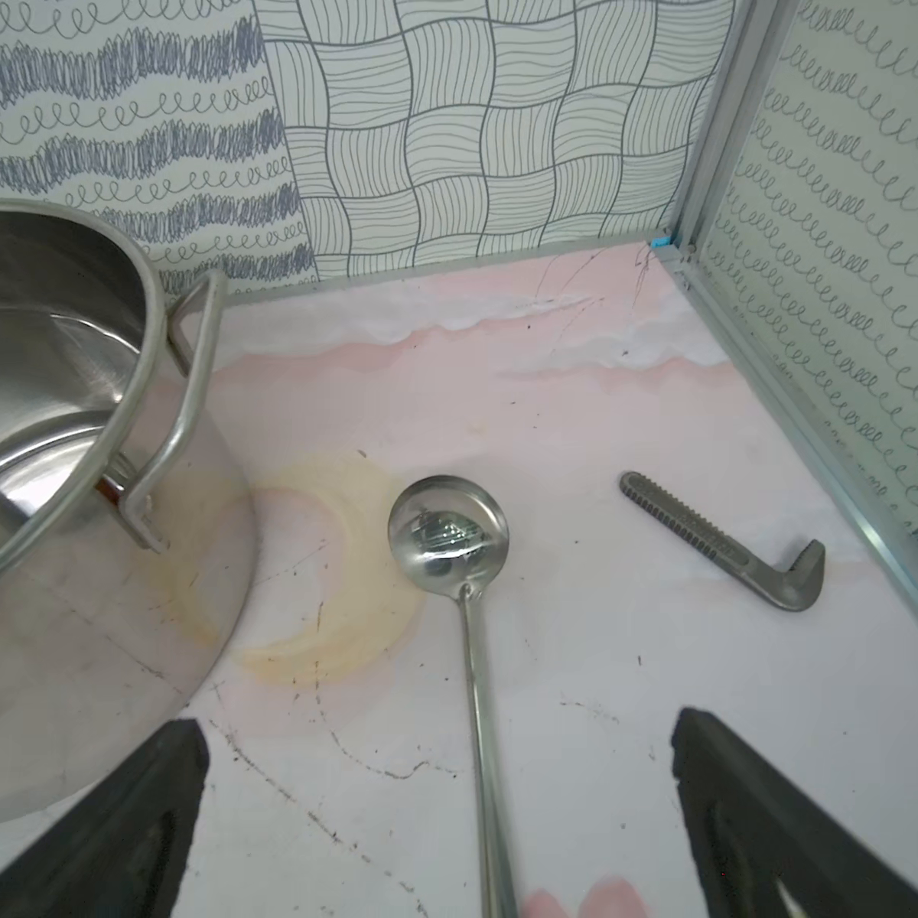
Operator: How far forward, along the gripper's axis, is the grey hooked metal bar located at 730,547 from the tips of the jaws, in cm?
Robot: Looks like 19.8 cm.
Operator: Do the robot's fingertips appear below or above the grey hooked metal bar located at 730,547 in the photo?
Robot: The robot's fingertips appear below the grey hooked metal bar located at 730,547 in the photo.
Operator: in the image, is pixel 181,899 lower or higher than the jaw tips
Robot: Pixel 181,899 is lower in the image.
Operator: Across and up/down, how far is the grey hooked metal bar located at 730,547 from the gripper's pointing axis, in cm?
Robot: Move the gripper 18.2 cm right and 10.5 cm down.
